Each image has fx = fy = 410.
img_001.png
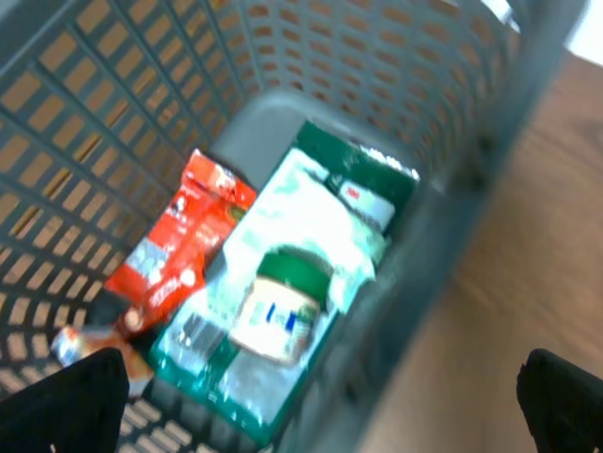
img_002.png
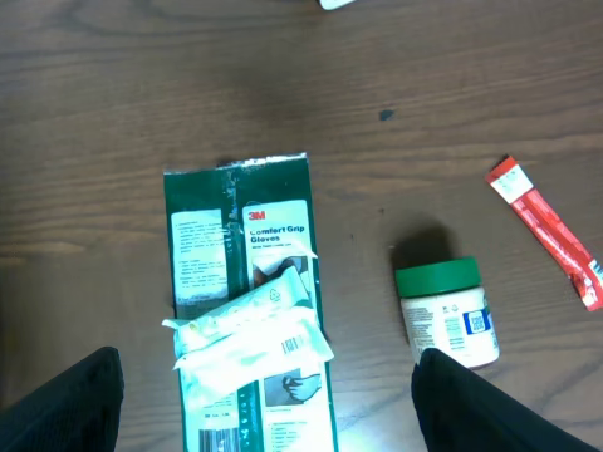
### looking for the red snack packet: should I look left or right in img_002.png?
right

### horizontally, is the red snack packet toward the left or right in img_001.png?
left

